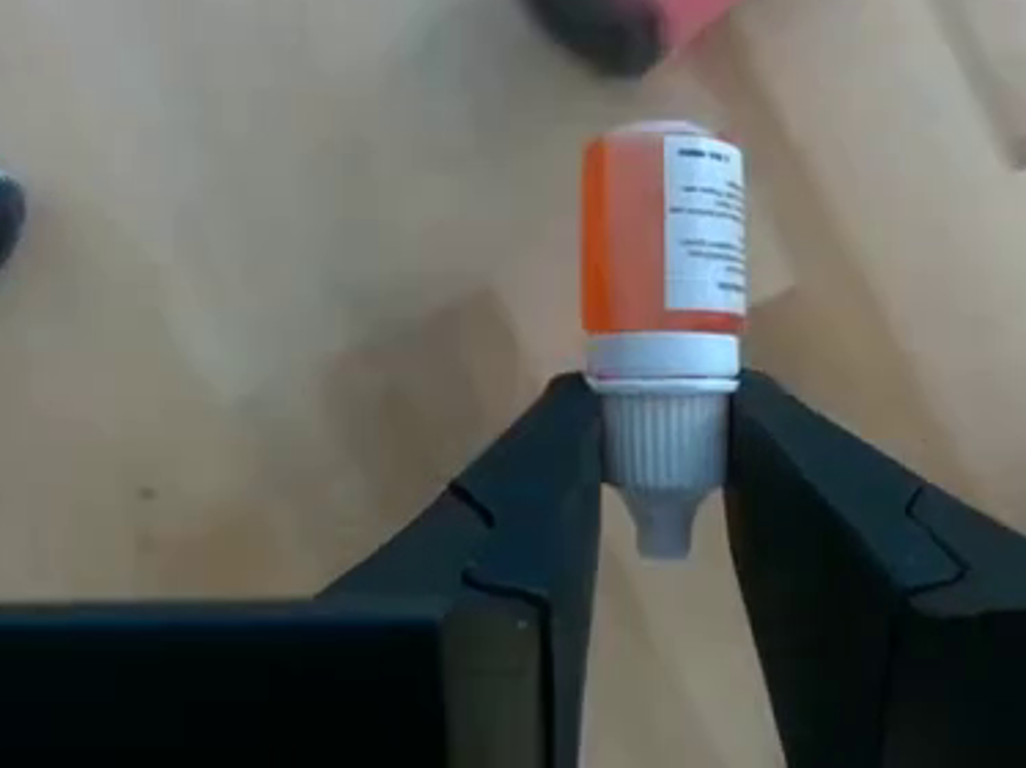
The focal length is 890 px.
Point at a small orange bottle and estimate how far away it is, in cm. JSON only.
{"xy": [662, 182], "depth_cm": 9.8}
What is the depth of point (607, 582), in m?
0.13
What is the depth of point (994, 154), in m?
0.15
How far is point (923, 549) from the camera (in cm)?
6.3
